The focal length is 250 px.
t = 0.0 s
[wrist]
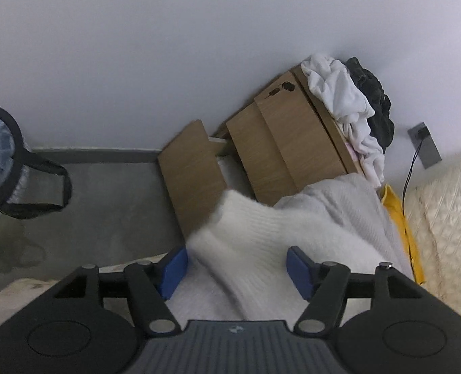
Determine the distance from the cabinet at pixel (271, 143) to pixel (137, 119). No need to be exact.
42 cm.
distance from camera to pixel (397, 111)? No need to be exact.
82 cm.
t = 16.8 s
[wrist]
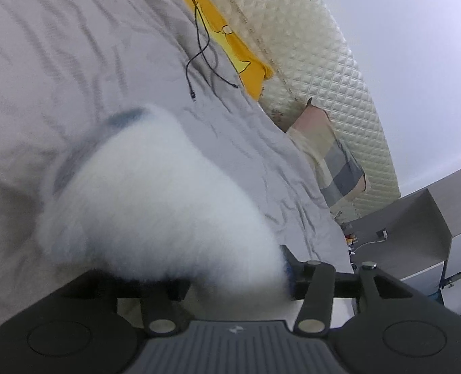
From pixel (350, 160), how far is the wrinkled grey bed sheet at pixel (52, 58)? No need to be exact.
137 cm.
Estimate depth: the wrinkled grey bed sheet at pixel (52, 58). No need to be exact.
25 cm.
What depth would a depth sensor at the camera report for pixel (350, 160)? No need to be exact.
127 cm.
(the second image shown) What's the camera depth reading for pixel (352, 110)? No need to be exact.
116 cm.
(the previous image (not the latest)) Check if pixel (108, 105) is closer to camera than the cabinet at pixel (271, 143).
Yes.
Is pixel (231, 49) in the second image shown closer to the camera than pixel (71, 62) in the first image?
No.
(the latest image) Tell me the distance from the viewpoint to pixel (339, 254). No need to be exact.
115 cm.
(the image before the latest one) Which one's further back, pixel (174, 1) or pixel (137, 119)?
Pixel (137, 119).
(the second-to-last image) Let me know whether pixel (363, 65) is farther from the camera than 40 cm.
Yes.
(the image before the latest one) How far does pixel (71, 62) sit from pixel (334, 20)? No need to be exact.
63 cm.
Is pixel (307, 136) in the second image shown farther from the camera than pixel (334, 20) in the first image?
Yes.
